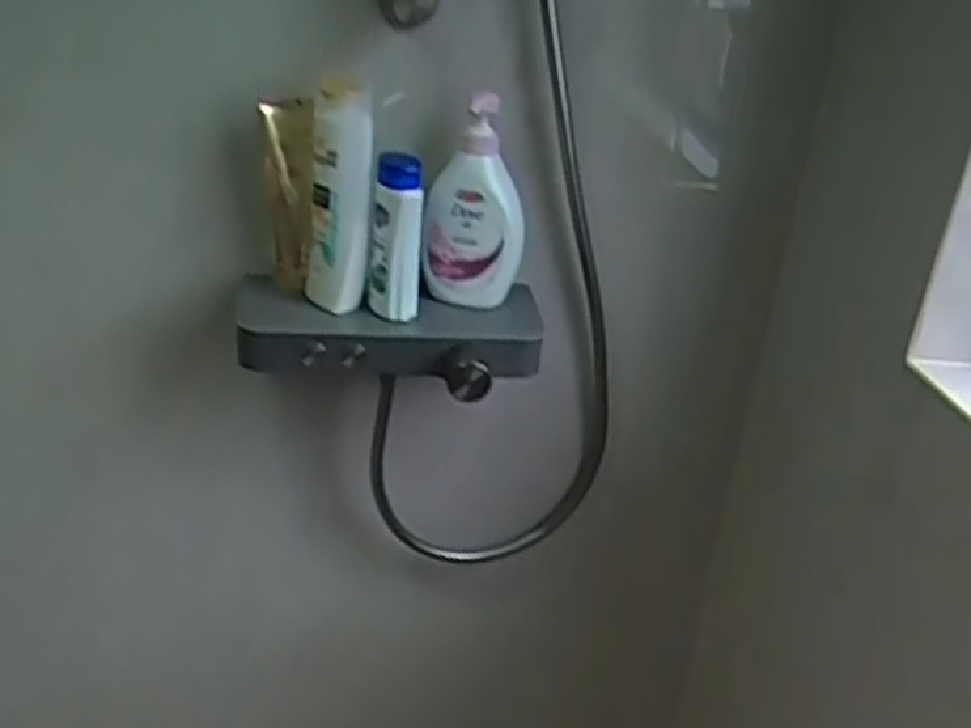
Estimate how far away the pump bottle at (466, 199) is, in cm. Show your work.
Opposite edges: (482, 91), (469, 307)
True span ≈ 20.8 cm
Span in pixels = sqrt((482 - 469)^2 + (307 - 91)^2) = 216 px
Focal length ≈ 1030 px
Distance = focal length * true span / span in pixels = 1030 * 20.8 / 216 = 99.2 cm
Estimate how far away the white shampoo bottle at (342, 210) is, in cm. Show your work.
Opposite edges: (345, 77), (333, 313)
True span ≈ 21.9 cm
Span in pixels = sqrt((345 - 333)^2 + (313 - 77)^2) = 236 px
Distance = focal length * true span / span in pixels = 1030 * 21.9 / 236 = 95.6 cm
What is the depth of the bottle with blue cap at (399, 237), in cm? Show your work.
Opposite edges: (401, 151), (392, 321)
True span ≈ 16.1 cm
Span in pixels = sqrt((401 - 392)^2 + (321 - 151)^2) = 170 px
Distance = focal length * true span / span in pixels = 1030 * 16.1 / 170 = 97.5 cm
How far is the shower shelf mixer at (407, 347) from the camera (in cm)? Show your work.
Opposite edges: (236, 334), (542, 343)
True span ≈ 29.7 cm
Span in pixels = sqrt((542 - 236)^2 + (343 - 334)^2) = 306 px
Distance = focal length * true span / span in pixels = 1030 * 29.7 / 306 = 100.0 cm
